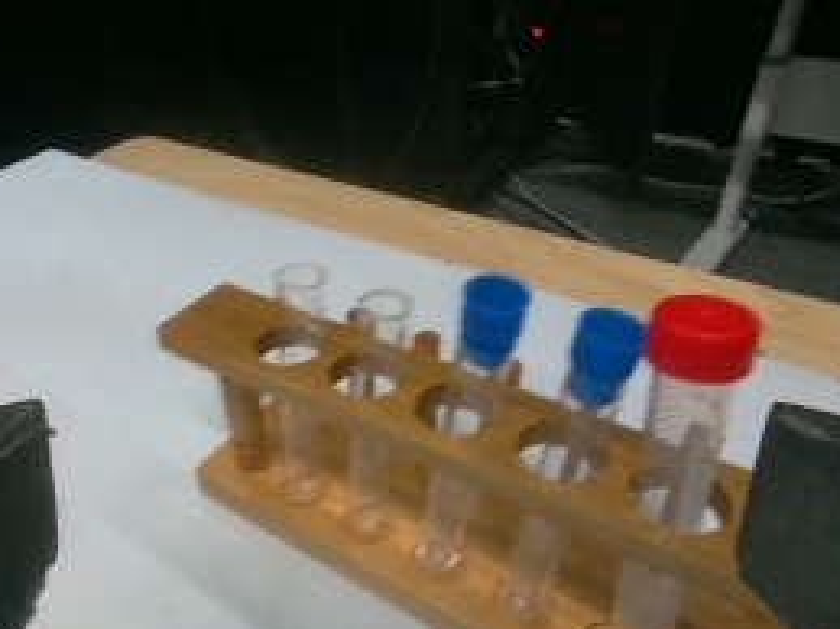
Q1. Would the red cap at x=705, y=329 appear on the left or right if this photo were shown unmirrored?
(A) right
(B) left
A1. A

Q2. If you number the objects in this photo along a horizontal line so that the red cap at x=705, y=329 gets a smaller number than the blue cap at x=494, y=293, do you start counting from the right or left?
(A) left
(B) right
A2. B

